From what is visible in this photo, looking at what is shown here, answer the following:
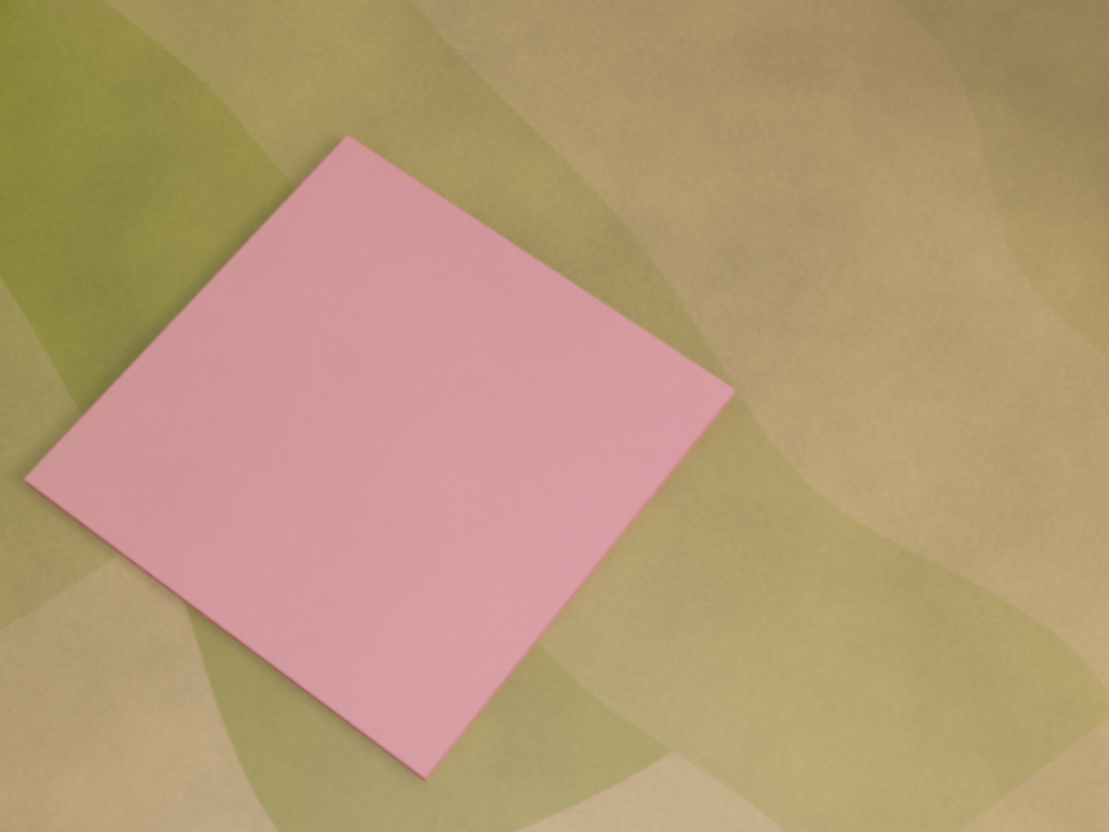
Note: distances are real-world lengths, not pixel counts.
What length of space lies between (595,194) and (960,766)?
0.114 m

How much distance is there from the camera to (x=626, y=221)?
14.48 inches

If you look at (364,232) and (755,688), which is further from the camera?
(364,232)

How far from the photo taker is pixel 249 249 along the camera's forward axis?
36.2 centimetres

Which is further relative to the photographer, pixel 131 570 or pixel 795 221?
pixel 795 221

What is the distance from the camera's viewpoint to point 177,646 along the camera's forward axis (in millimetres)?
334

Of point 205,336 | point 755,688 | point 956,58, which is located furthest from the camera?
point 956,58

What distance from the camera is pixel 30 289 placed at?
1.185ft

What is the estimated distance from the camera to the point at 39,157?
1.222 ft

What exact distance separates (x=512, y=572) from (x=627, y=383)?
0.038 meters

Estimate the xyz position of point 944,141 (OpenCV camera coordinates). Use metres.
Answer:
(0.067, -0.047, 0.375)

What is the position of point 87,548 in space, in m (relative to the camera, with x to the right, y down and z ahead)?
(-0.073, 0.021, 0.341)

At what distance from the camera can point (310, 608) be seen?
33.5 centimetres

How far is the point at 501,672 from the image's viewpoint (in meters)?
0.330

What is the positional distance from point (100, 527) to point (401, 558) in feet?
0.157

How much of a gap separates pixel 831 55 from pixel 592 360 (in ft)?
0.247

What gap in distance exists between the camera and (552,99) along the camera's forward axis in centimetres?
37.8

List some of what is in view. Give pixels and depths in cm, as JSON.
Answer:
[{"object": "tile", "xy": [383, 451], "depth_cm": 34.6}]
